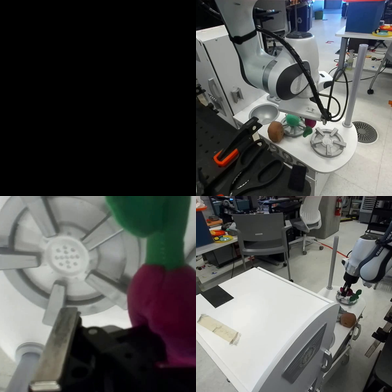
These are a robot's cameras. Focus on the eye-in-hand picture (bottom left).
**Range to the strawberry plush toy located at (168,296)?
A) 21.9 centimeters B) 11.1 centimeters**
B

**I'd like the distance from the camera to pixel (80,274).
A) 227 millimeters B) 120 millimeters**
A

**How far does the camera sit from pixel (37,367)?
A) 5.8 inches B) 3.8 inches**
B

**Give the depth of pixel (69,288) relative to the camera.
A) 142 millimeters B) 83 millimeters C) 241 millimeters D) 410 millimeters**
C

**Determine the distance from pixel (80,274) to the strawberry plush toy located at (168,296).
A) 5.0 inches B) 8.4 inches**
A

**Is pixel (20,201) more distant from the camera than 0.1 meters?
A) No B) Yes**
B

